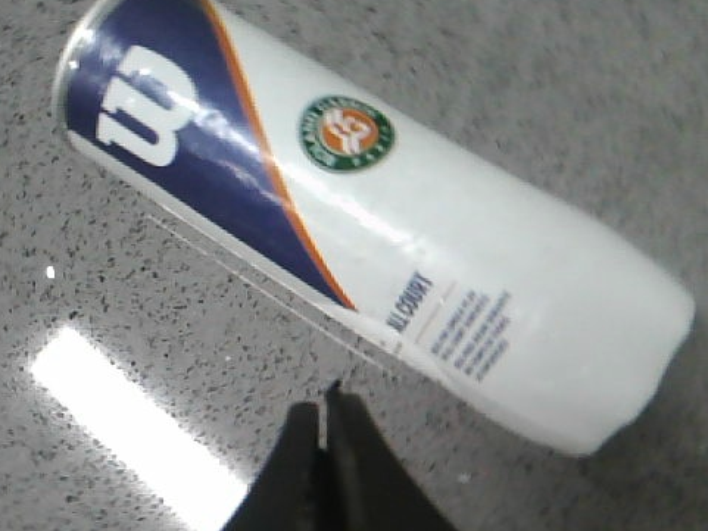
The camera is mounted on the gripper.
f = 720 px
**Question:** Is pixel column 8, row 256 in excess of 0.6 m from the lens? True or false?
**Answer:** false

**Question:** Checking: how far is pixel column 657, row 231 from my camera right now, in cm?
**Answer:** It's about 28.7 cm away.

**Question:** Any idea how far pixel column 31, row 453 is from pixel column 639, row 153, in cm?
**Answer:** The distance is about 26.3 cm.

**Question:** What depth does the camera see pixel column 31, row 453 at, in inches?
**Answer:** About 10.7 in from the camera.

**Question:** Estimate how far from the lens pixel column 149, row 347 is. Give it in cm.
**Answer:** Around 28.2 cm.

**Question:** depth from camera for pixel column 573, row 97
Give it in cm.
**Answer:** About 30.2 cm.

